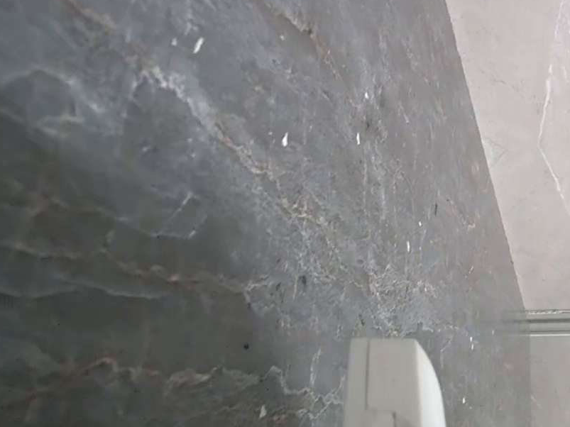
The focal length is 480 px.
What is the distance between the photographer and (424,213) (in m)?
0.284

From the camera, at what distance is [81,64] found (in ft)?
0.355

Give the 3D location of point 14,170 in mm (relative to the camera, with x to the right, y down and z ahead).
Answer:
(-43, -6, 96)

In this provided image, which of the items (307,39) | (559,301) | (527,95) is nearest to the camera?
(307,39)

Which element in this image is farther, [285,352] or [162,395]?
[285,352]

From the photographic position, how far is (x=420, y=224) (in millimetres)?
276

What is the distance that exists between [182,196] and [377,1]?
0.563 feet

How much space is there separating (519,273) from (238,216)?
2.315ft

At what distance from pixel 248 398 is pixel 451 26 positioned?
0.354m

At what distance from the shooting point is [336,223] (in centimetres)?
18.8

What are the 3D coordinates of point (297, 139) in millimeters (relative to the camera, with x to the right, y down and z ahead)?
(6, -24, 171)

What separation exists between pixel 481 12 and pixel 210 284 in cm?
38.4

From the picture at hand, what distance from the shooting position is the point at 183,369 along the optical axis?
0.118 metres

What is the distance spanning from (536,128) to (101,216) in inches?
19.54

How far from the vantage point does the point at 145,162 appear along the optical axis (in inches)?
4.61

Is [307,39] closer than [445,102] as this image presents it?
Yes

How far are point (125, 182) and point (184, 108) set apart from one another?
2.6 cm

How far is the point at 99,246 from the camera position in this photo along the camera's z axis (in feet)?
0.348

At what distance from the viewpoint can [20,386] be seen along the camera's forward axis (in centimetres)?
9.1

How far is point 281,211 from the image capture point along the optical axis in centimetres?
15.8

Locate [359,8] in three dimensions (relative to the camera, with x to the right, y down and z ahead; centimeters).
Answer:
(3.6, -8.8, 22.7)

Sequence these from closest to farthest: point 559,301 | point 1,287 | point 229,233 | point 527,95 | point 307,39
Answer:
point 1,287, point 229,233, point 307,39, point 527,95, point 559,301

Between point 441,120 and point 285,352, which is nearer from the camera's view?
point 285,352
